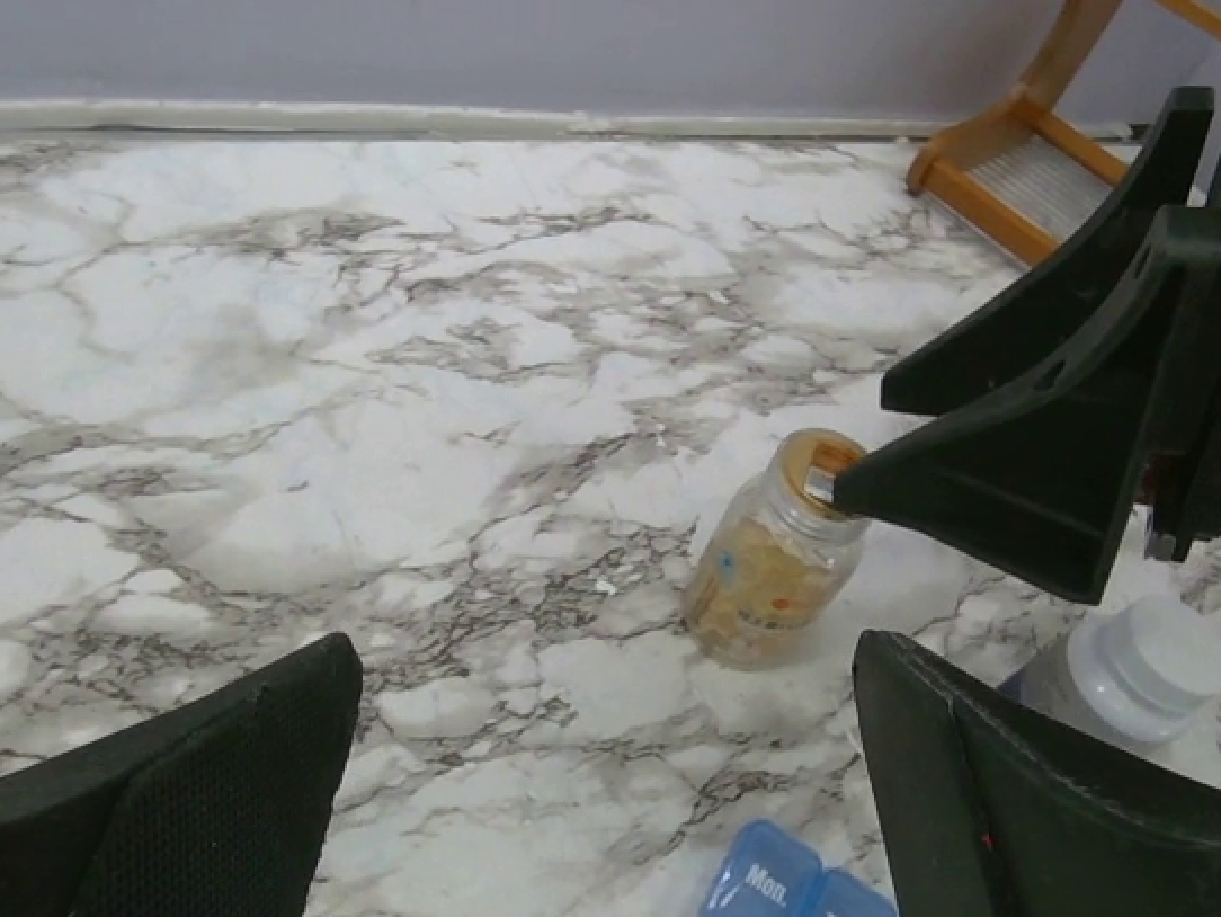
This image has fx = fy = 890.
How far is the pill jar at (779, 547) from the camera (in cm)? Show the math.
Physical size ≈ 4.8 cm
Opposite edges: (725, 511), (840, 587)
Size in pixels = √((840 − 725)² + (587 − 511)²) = 138 px
Depth = focal length × physical size / size in pixels = 890 × 4.8 / 138 = 31.0 cm
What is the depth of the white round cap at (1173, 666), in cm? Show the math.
Physical size ≈ 3.8 cm
Opposite edges: (1135, 604), (1198, 706)
Size in pixels = √((1198 − 1135)² + (706 − 604)²) = 120 px
Depth = focal length × physical size / size in pixels = 890 × 3.8 / 120 = 28.2 cm
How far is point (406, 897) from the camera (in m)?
0.271
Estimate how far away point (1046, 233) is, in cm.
55.9
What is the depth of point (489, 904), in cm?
27.6
